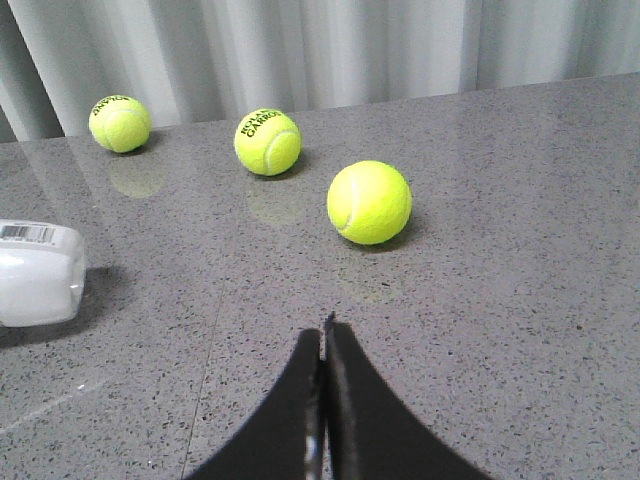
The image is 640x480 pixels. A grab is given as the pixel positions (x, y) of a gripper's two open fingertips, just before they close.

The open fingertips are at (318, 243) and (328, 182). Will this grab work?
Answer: No

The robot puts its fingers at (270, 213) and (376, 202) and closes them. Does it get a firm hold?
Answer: No

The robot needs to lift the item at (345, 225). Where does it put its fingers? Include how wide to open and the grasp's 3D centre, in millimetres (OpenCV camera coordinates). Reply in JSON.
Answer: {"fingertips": [[326, 219], [416, 195]], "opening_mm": 76, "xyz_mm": [43, -17, 388]}

